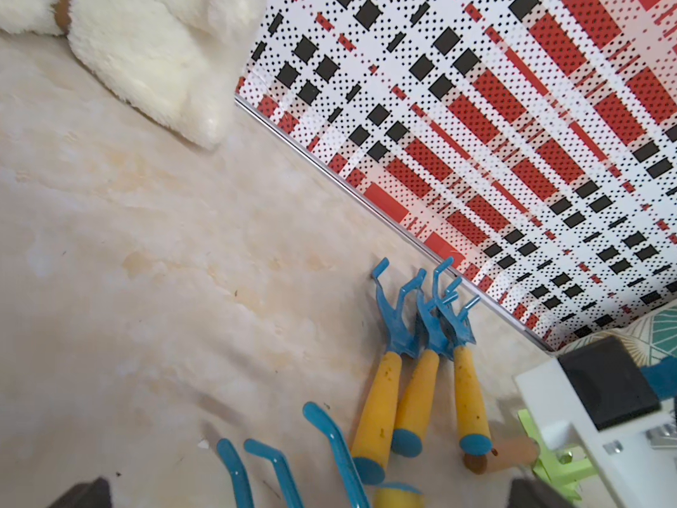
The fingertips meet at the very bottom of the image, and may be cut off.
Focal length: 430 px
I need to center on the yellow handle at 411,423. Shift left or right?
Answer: right
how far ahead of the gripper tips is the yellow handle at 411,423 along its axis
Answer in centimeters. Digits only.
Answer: 17.2
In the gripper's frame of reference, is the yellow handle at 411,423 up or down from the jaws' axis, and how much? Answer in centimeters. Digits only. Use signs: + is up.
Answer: -15.7
